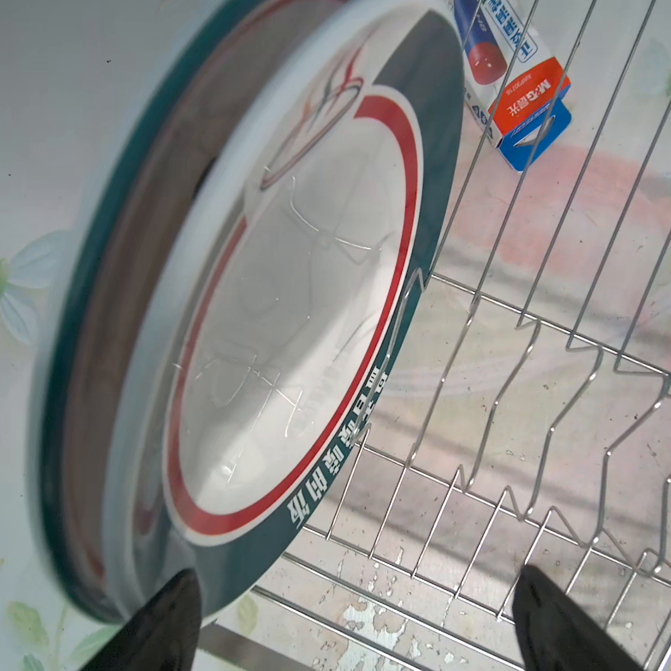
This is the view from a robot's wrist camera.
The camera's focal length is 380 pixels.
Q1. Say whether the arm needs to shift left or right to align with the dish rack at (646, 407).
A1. right

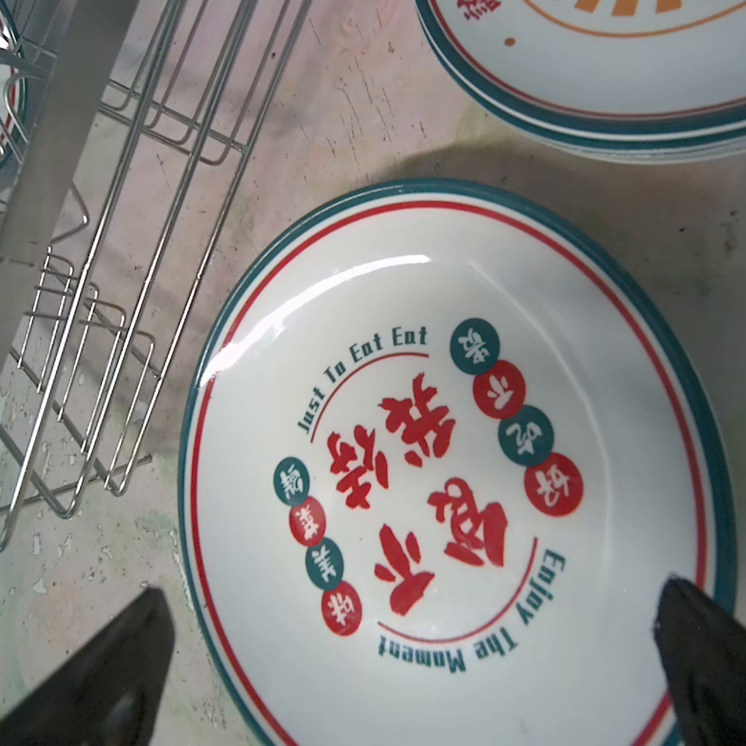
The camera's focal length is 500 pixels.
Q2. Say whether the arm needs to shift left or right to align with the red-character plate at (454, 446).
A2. right

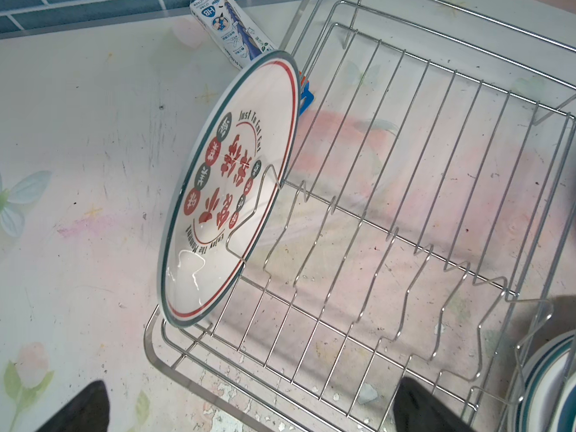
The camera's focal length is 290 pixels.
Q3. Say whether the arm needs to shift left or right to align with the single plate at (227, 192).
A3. left

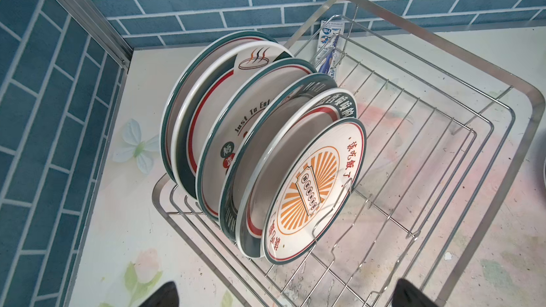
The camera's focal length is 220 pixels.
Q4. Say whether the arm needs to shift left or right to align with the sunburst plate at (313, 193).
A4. right

